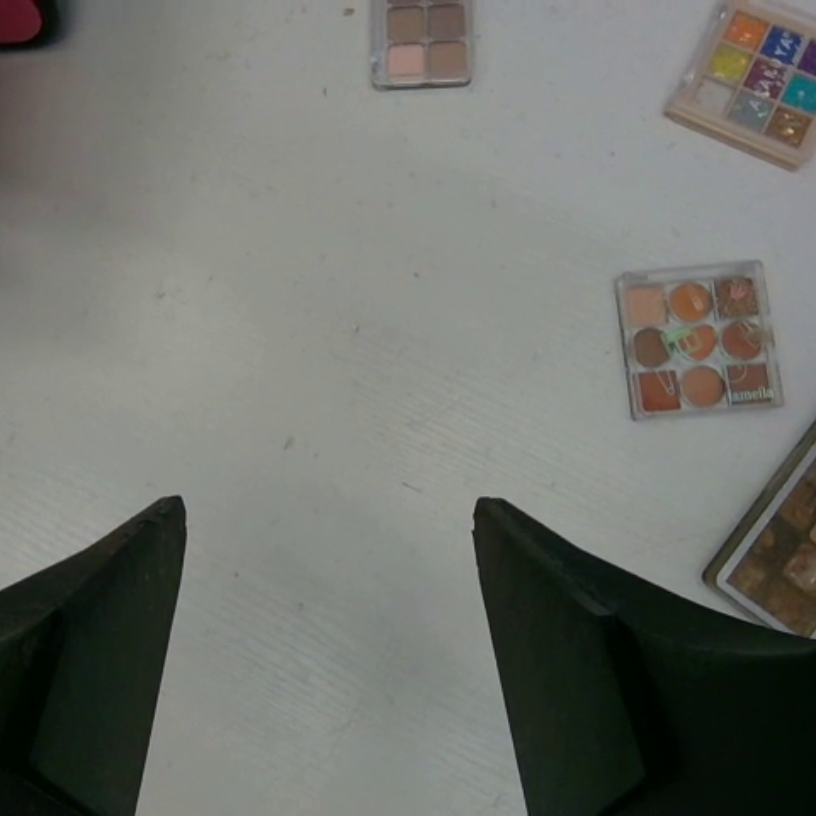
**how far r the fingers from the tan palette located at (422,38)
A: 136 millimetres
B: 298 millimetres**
B: 298 millimetres

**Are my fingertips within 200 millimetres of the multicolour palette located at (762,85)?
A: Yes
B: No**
B: No

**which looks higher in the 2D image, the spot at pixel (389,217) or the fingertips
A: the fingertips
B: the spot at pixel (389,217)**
B: the spot at pixel (389,217)

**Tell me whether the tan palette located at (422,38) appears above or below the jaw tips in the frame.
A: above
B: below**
A: above

